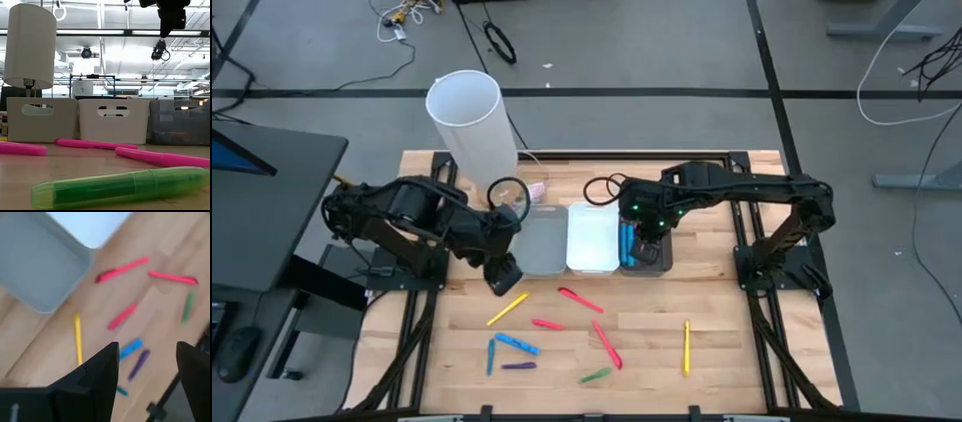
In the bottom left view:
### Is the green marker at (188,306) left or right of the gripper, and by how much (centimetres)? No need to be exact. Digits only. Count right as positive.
+13

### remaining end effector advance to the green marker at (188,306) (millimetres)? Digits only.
375

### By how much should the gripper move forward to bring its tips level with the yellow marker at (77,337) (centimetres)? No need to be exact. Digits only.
27

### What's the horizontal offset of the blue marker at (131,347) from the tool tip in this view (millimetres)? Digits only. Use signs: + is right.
-14

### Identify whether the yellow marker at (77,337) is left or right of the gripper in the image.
left

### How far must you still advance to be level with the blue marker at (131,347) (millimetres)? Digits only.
290

